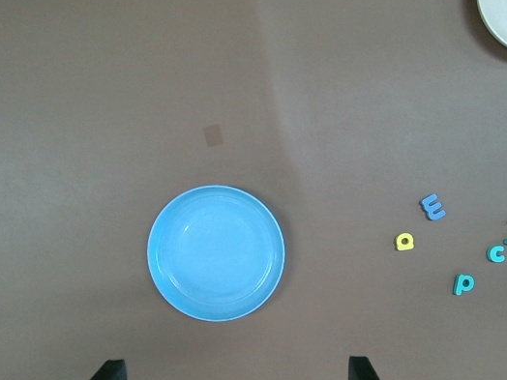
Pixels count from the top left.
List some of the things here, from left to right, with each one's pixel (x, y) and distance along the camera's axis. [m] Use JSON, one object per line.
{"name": "blue plate", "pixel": [216, 253], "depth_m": 0.559}
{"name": "yellow plastic letter", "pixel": [403, 242], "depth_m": 0.561}
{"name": "blue plastic letter", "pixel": [432, 208], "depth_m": 0.553}
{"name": "blue plastic letter", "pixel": [462, 282], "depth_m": 0.562}
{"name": "blue plastic letter", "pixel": [493, 254], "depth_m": 0.555}

